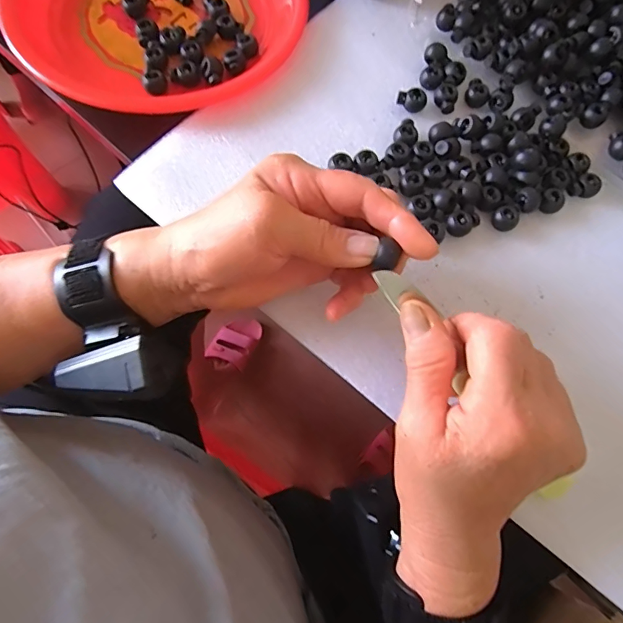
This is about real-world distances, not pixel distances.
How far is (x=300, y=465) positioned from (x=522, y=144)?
864mm

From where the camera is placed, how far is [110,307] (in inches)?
10.05

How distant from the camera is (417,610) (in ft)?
0.771

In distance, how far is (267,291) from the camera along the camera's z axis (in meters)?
0.269

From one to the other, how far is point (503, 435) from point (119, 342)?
0.202 metres

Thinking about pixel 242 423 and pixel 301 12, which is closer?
pixel 301 12

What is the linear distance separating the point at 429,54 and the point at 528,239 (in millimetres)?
169

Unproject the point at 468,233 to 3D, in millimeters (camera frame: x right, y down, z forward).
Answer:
(110, -55, 320)

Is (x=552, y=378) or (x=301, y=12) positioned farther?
(x=301, y=12)

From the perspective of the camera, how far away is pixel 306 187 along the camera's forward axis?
0.774 ft

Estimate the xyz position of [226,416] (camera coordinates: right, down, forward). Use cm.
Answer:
(-20.0, 24.4, 105.8)

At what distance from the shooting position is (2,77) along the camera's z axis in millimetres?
1159

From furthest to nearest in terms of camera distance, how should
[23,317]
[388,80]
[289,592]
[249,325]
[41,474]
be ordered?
[249,325] → [388,80] → [289,592] → [23,317] → [41,474]

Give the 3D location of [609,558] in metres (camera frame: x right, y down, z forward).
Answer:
(0.174, 0.145, 0.269)

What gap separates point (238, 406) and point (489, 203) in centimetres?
84.8

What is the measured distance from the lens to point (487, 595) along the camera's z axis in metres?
0.231

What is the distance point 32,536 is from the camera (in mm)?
196

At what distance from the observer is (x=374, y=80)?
0.356 metres

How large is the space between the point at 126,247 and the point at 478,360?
0.646 ft

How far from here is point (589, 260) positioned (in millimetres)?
330

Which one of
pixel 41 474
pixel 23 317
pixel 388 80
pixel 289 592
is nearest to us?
pixel 41 474

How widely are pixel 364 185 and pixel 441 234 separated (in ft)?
0.302

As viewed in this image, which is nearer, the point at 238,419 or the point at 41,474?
the point at 41,474
